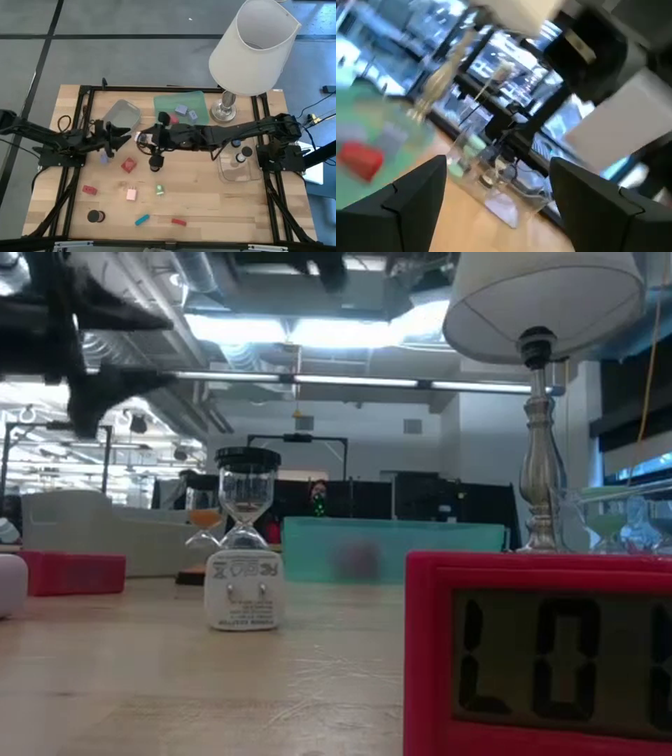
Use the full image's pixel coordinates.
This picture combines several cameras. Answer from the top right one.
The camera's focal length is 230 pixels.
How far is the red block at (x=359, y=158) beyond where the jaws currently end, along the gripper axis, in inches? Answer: 7.4
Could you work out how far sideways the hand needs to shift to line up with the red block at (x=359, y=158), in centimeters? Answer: left: 17.2
